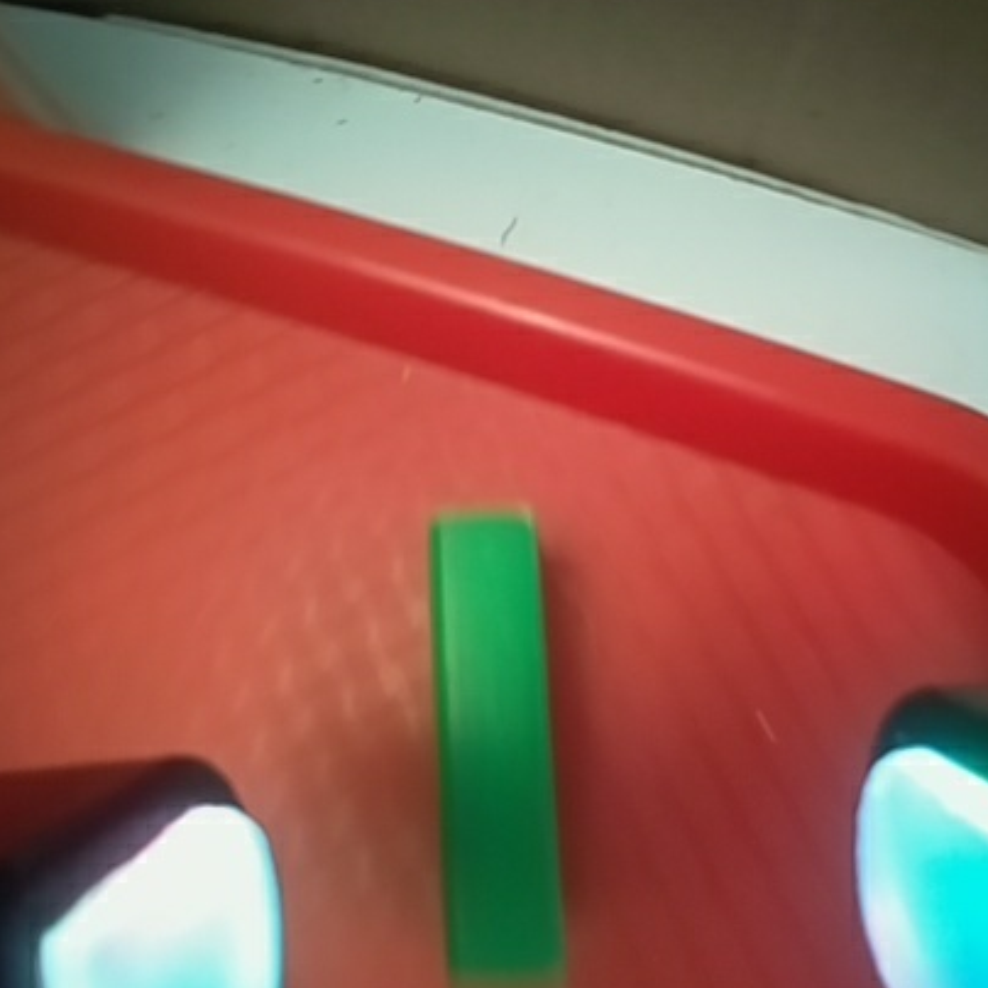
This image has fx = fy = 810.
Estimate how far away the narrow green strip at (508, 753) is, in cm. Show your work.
Actual span ≈ 1.4 cm
Opposite edges: (440, 758), (552, 751)
Span in the image = √((552 - 440)² + (758 - 751)²) = 112 px
Distance = focal length × actual span / span in the image = 810 × 1.4 / 112 = 10.1 cm
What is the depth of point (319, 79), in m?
0.159
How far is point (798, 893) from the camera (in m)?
0.127
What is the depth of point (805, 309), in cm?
15.1
